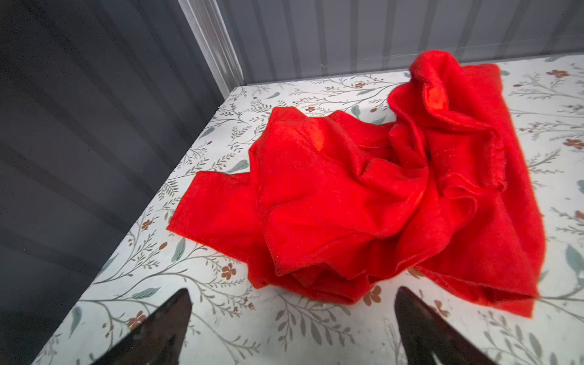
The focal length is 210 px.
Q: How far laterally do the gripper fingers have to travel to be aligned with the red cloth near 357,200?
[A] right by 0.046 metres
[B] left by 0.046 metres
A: A
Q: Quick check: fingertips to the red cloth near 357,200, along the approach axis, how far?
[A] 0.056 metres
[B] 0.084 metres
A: A
